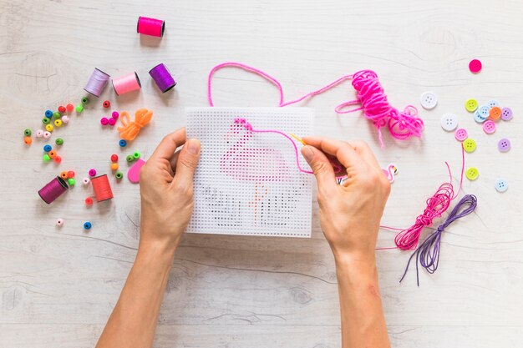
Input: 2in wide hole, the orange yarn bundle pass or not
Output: yes
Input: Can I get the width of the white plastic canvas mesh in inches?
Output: 6.9in
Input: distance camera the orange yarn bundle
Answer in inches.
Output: 38.3in
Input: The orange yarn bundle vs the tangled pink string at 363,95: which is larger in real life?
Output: the tangled pink string
